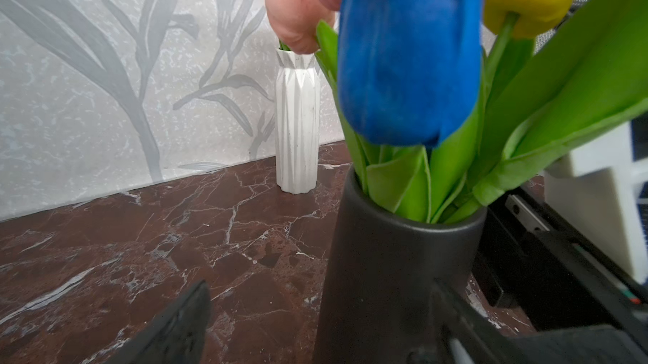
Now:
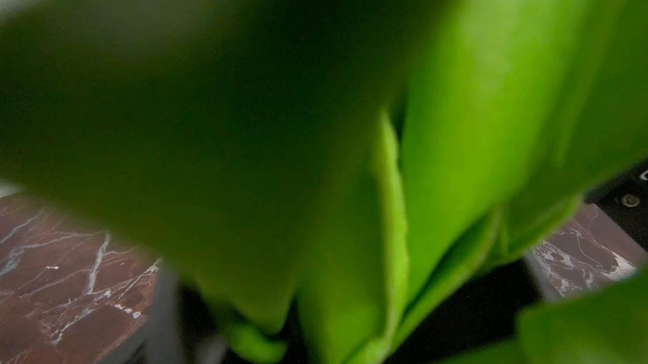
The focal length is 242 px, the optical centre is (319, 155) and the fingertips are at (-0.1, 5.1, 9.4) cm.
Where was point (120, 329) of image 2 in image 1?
[246, 268]
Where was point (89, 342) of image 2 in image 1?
[229, 271]
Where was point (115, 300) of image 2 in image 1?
[241, 251]
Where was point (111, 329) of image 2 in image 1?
[241, 266]
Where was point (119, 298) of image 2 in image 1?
[243, 250]
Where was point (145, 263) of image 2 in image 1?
[257, 232]
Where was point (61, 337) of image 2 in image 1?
[215, 264]
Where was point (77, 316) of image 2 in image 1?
[221, 254]
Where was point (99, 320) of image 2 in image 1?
[234, 260]
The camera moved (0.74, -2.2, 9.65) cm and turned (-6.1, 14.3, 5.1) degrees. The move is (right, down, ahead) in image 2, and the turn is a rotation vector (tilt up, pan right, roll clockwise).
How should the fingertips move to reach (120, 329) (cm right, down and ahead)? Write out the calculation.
Match in image 1: (246, 268)
Lens distortion: small
With the camera's turn undone = (246, 268) rotated by (6.1, -14.3, -5.1) degrees = (189, 257)
Disparity in y = 257 − 329 = -72 px
Pixels from centre = 257 − 155 = 102 px
Depth = (focal length × move down − pixels from centre × move ahead) / disparity = (242 × (-2.2) − 102 × 9.65) / (-72) = (-532.4 − 984.3) / (-72) = -1516.7 / (-72) = 21.1 cm
Right of the camera ≈ -17.5 cm
Down from the camera ≈ 14.3 cm
Offset = (right, down, depth) − fingertips = (-17.5, 14.3, 21.1) − (-0.1, 5.1, 9.4) = (-17.4, 9.2, 11.7) cm
Between the fingers? no
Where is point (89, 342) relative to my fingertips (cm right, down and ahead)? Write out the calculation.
Match in image 1: (229, 271)
Lens distortion: small
With the camera's turn undone = (229, 271) rotated by (6.1, -14.3, -5.1) degrees = (169, 264)
Disparity in x = 169 − 89 = 80 px
Pixels from centre = 169 − 319 = -150 px
Depth = (focal length × move right − pixels from centre × move ahead) / disparity = (242 × 0.74 − (-150) × 9.65) / 80 = (179.08 − (-1447.5)) / 80 = 1626.58 / 80 = 20.3 cm
Right of the camera ≈ -19.4 cm
Down from the camera ≈ 14.7 cm
Offset = (right, down, depth) − fingertips = (-19.4, 14.7, 20.3) − (-0.1, 5.1, 9.4) = (-19.3, 9.6, 10.9) cm
Between the fingers? no
